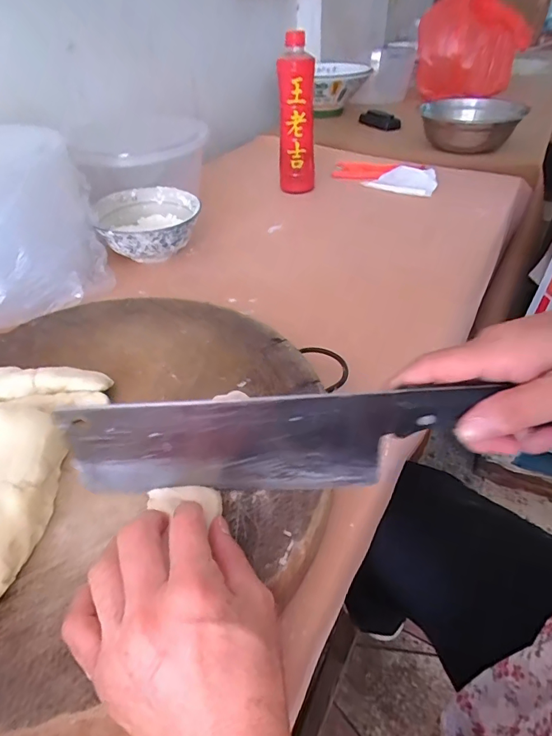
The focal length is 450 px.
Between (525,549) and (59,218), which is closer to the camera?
(525,549)

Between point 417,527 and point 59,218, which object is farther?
point 59,218

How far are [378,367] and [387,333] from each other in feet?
0.313

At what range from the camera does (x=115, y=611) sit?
201 millimetres

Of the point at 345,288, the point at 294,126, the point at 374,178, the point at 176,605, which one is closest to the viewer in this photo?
the point at 176,605

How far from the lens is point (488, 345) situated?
0.725 feet

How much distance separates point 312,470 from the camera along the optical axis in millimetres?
272

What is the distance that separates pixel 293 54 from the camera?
2.196ft

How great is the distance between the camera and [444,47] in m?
1.333

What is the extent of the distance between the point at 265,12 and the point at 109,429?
1214 millimetres

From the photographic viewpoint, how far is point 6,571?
241 millimetres

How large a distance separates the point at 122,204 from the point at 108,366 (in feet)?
1.116

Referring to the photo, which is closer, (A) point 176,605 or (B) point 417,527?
(A) point 176,605

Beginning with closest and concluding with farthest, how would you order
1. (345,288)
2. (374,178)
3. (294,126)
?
1. (294,126)
2. (374,178)
3. (345,288)

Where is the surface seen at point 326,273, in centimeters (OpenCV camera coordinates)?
(10.5, -19.8, 93.0)

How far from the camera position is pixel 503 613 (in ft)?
1.362

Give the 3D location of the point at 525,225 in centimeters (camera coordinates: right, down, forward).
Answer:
(47.3, -27.0, 84.4)

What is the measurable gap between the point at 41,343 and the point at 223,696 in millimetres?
347

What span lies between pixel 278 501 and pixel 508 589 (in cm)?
27.9

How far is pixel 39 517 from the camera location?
0.877 feet

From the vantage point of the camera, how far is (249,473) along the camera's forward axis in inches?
10.71

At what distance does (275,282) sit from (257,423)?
0.727 m

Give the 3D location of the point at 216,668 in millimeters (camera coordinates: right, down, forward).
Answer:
(-24, 125, 185)
